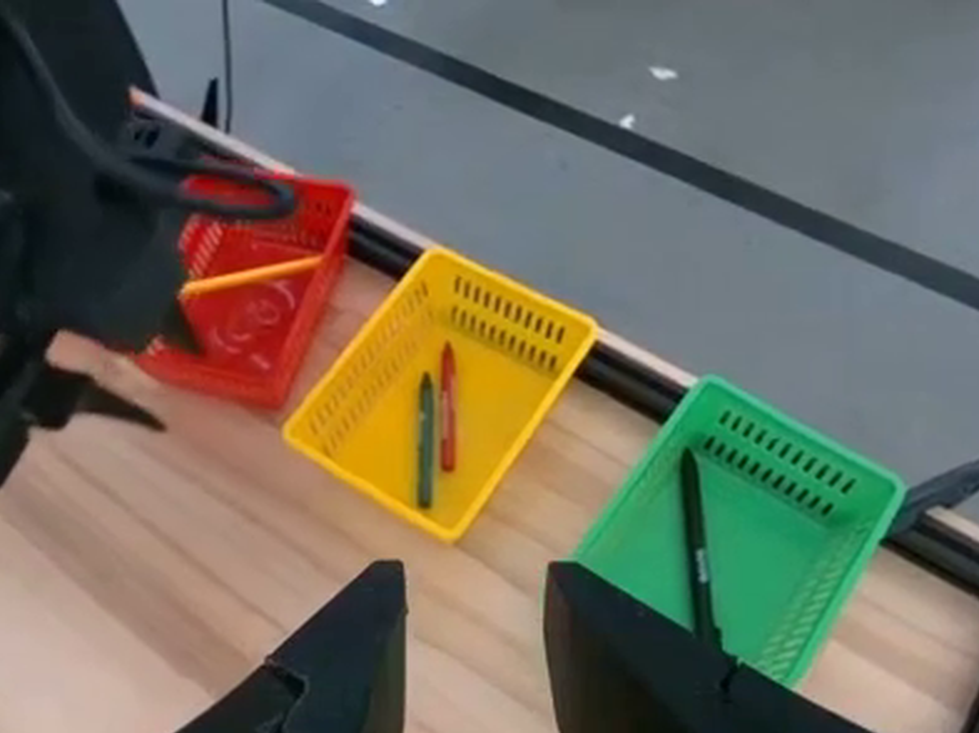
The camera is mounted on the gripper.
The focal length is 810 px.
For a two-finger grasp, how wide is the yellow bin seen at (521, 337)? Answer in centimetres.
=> Best guess: 11.5 cm.
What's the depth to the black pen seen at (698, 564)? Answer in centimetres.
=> I'd say 43.5 cm.
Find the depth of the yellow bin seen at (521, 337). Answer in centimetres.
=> Close to 49.0 cm.
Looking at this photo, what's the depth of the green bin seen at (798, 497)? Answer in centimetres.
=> That's 44.3 cm.
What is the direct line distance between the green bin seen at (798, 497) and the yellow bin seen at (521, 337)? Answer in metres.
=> About 0.180 m, straight-line.
